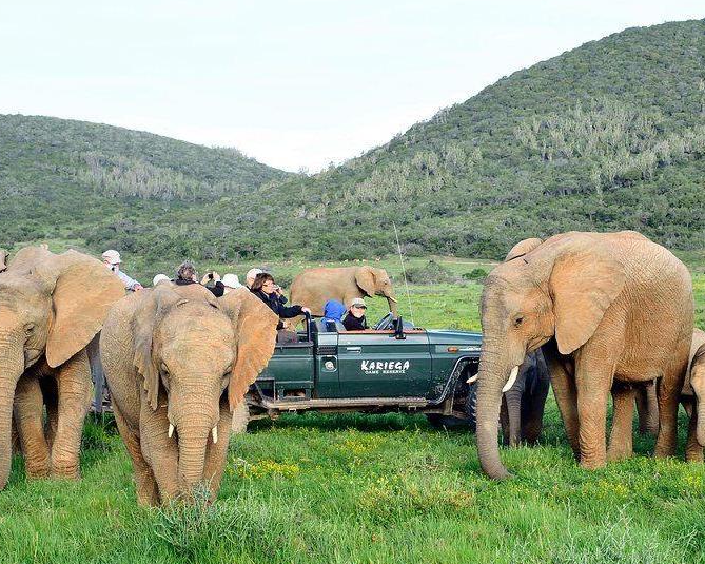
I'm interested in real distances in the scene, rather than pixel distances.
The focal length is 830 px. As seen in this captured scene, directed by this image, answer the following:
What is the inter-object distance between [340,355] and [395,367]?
0.79m

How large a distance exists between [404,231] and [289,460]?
56202mm

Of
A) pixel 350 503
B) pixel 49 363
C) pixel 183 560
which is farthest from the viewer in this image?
pixel 49 363

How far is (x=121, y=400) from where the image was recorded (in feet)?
25.5

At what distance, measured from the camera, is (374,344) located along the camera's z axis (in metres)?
11.6

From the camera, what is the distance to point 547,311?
919 cm

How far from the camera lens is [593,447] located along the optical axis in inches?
359

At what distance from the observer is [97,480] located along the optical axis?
8.88 metres

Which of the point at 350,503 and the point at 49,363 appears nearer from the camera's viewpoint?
the point at 350,503

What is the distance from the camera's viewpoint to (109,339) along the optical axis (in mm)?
8058

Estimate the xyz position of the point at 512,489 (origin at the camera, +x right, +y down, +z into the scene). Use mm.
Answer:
(1509, 1957, 7827)

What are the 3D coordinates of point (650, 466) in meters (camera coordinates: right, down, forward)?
(3.18, 1.97, 8.87)

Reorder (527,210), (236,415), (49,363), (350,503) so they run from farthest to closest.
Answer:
1. (527,210)
2. (236,415)
3. (49,363)
4. (350,503)

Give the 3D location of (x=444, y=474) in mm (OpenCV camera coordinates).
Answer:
(884, 1860, 8005)

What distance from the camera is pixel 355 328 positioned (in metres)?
13.1

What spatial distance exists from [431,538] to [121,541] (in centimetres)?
229

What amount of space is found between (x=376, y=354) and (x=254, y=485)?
12.9ft

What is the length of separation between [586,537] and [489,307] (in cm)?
422

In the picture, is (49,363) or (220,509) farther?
(49,363)

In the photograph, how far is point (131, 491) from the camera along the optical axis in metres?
8.13

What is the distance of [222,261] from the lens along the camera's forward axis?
5664 cm

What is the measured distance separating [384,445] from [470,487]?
299cm

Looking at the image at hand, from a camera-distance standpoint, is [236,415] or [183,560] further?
[236,415]
